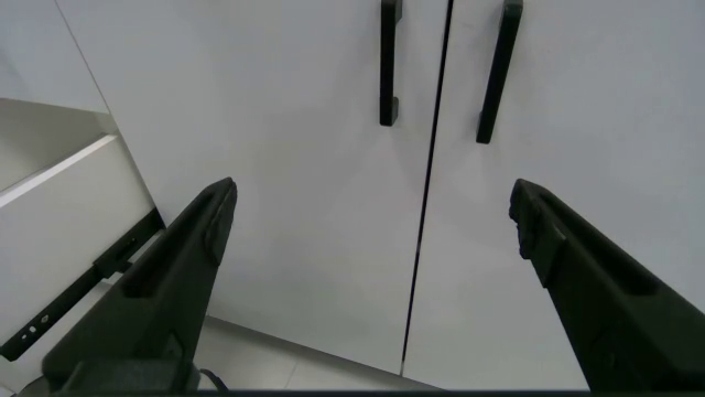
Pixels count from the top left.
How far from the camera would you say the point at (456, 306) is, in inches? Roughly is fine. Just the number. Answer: 18
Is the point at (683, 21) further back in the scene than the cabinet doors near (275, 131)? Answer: No.
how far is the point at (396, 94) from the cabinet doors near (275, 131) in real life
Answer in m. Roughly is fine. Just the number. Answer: 0.14
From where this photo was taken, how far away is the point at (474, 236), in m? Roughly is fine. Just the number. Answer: 0.38
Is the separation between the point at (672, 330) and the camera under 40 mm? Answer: No.
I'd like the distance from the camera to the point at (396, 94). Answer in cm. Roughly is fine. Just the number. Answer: 31
